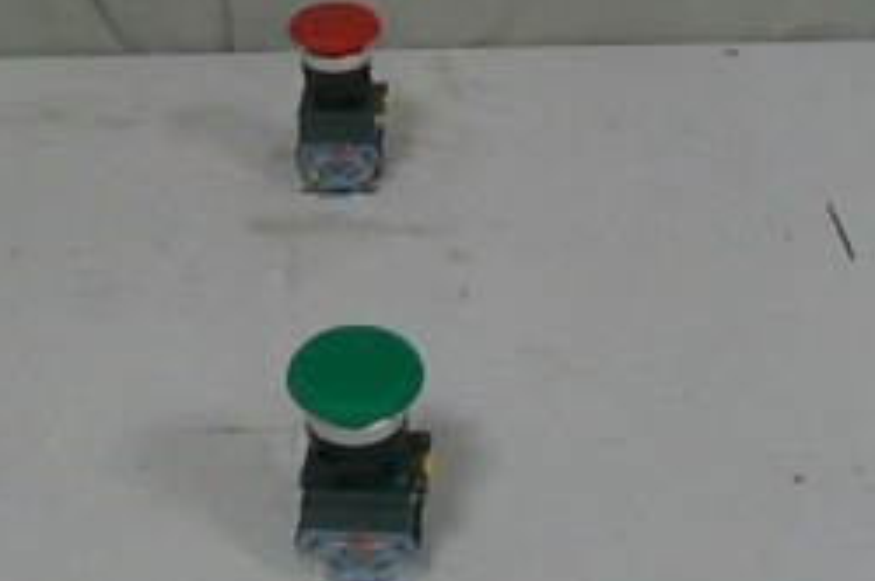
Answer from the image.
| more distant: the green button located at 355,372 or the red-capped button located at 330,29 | red-capped button |
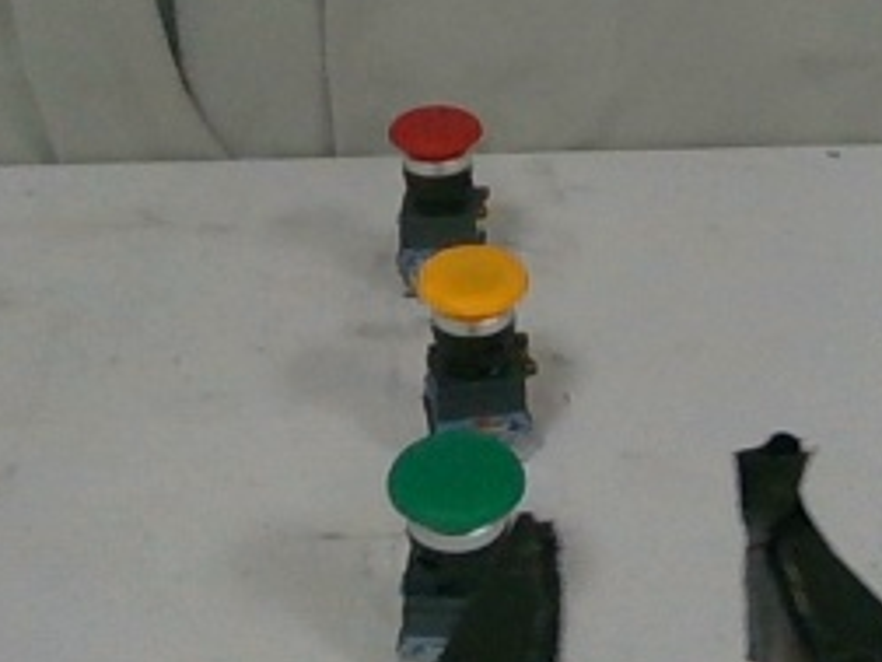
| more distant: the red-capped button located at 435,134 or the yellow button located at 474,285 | red-capped button |
